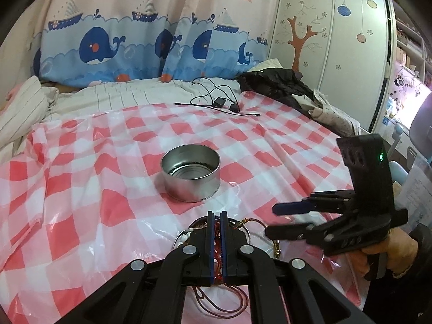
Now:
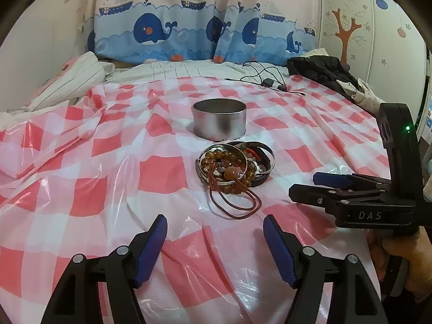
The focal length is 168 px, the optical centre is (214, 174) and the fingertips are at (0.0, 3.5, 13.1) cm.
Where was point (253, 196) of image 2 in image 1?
[240, 294]
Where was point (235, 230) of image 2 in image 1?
out of view
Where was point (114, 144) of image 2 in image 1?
[71, 238]
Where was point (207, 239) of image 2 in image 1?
out of view
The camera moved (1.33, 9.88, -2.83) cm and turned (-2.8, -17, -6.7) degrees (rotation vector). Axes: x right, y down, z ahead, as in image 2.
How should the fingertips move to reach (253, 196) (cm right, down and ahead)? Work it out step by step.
Match in image 1: (240, 294)
Lens distortion: too large to triangulate
Depth by eye ≈ 18.0 cm
Right of the camera ≈ 4.4 cm
Down from the camera ≈ 2.5 cm
From the fingertips = (right, down, depth) - fingertips = (4.4, 2.5, 18.0) - (0.0, 3.5, 13.1) = (4.4, -1.0, 4.9) cm
Between the fingers? no
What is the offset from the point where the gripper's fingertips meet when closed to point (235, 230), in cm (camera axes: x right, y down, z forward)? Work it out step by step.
Match in image 1: out of view, so can't triangulate
Depth by eye ≈ 13.5 cm
Right of the camera ≈ 1.8 cm
Down from the camera ≈ 4.7 cm
From the fingertips = (right, down, depth) - fingertips = (1.8, 4.7, 13.5) - (0.0, 3.5, 13.1) = (1.8, 1.2, 0.4) cm
Between the fingers? maybe
